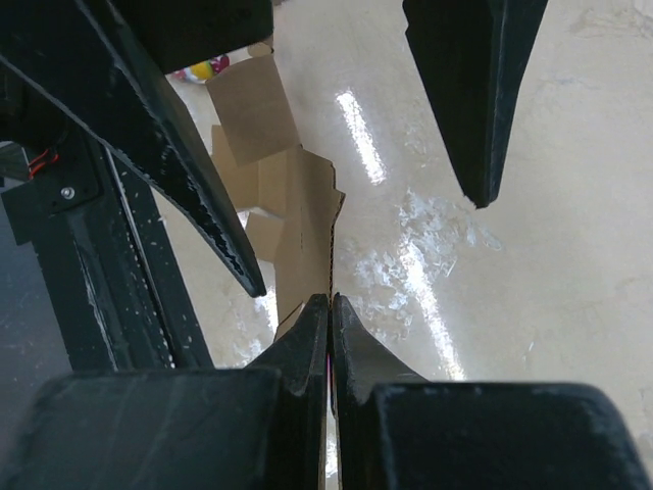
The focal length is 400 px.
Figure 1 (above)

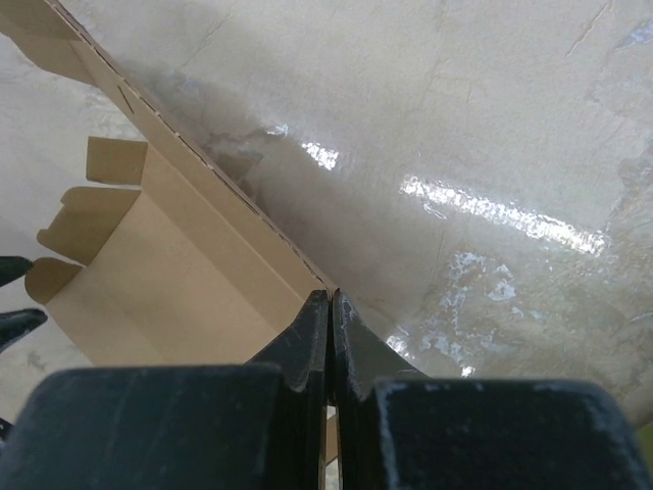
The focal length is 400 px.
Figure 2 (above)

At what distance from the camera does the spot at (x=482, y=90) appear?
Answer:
26.2 cm
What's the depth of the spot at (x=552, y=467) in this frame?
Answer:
2.9 cm
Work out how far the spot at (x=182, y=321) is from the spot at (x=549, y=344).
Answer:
27.0 cm
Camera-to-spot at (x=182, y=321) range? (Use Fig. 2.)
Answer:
32.1 cm
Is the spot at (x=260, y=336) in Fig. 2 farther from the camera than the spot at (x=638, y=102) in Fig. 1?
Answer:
nope
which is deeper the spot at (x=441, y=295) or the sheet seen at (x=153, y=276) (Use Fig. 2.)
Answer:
the sheet seen at (x=153, y=276)
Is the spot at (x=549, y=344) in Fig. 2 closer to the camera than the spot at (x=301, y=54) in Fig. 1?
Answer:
yep
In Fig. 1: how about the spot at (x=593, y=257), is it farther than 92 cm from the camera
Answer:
nope
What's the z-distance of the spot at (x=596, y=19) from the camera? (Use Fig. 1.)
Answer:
42.8 cm
